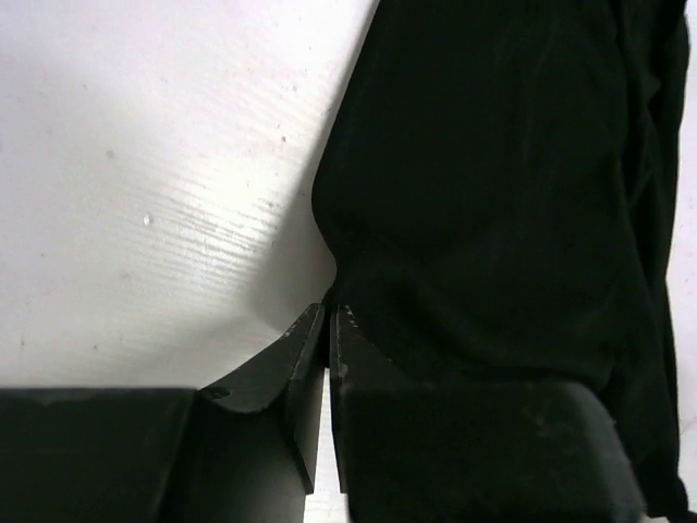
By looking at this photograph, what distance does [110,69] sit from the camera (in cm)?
14.5

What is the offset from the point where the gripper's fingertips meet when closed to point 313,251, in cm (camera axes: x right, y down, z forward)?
(-0.7, -2.4, 3.8)

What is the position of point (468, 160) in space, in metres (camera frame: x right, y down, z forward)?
(0.073, -0.060, 0.239)

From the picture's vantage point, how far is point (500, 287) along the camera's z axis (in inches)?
9.52

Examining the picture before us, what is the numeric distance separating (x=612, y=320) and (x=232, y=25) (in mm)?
300

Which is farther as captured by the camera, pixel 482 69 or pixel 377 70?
pixel 482 69

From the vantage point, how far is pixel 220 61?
16.7 cm

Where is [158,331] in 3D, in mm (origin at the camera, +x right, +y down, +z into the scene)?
(-65, 23, 151)

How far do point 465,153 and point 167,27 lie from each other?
160 mm

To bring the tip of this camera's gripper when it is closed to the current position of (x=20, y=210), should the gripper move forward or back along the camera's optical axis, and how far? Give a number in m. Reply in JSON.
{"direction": "back", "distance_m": 0.020}

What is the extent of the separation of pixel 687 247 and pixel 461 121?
0.346 meters

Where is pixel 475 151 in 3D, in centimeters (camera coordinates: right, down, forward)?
(7.8, -6.6, 24.3)

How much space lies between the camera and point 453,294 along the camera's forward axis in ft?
0.719

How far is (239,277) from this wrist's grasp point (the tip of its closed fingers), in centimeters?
4.2

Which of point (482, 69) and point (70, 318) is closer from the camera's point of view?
point (70, 318)

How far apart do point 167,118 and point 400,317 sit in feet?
0.425

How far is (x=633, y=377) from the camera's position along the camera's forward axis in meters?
0.298

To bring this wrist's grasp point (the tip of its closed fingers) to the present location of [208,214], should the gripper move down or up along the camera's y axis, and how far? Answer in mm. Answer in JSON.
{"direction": "up", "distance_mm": 37}

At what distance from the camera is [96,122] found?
14.2cm

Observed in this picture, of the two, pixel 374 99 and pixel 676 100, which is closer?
pixel 374 99

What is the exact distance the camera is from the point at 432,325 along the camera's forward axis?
0.207 metres

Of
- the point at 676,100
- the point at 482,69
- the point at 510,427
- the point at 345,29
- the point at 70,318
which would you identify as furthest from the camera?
the point at 676,100

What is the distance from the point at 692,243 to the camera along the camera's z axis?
43.2cm

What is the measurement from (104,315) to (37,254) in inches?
1.07

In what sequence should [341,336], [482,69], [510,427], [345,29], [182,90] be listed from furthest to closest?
[482,69] → [345,29] → [182,90] → [341,336] → [510,427]

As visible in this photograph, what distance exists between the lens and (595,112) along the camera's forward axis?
0.317 meters

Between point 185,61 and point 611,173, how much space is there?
302 millimetres
